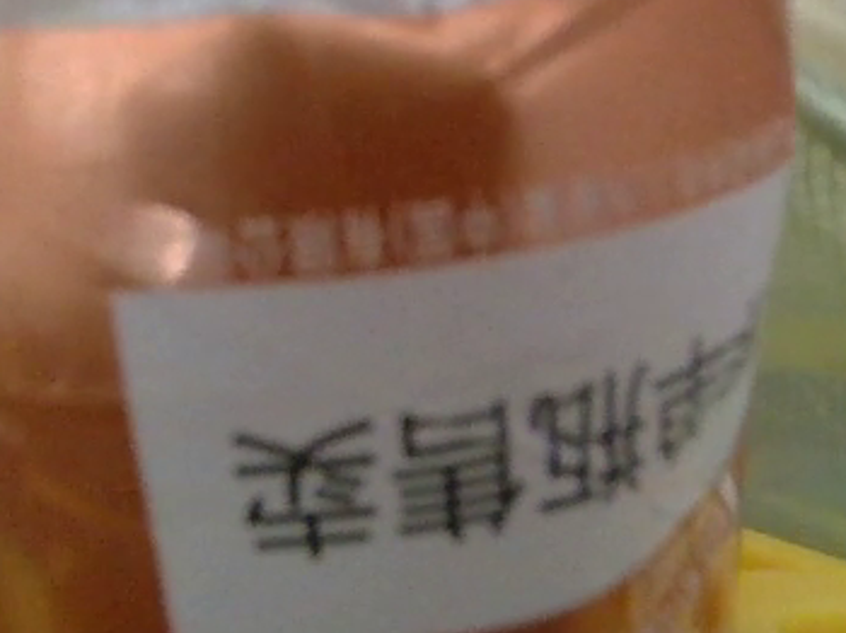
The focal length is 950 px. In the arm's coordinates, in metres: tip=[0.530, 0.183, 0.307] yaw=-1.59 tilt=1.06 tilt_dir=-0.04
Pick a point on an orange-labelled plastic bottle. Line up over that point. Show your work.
Orange-labelled plastic bottle: pixel (271, 353)
Spot straight below the gripper: (383, 555)
Gap right in the picture: about -0.007 m
Gap up in the picture: about -0.004 m
Picture right, in the arm's axes = (cos(yaw), sin(yaw)) = (cos(-1.59), sin(-1.59)) = (-0.019, -1.000)
Picture up, in the arm's axes = (-sin(yaw), cos(yaw)) = (1.000, -0.019)
Move = gap right * picture right + gap up * picture up = -0.007 * (-0.019, -1.000) + (-0.004) * (1.000, -0.019) = (-0.004, 0.007) m
Goal = tip + move = (0.530, 0.183) + (-0.004, 0.007) = (0.526, 0.190) m
Length of the move = sqrt((-0.004)^2 + 0.007^2) = 0.008 m
Lined up before the move (within 0.02 m)? 0.008 < 0.02, so yes
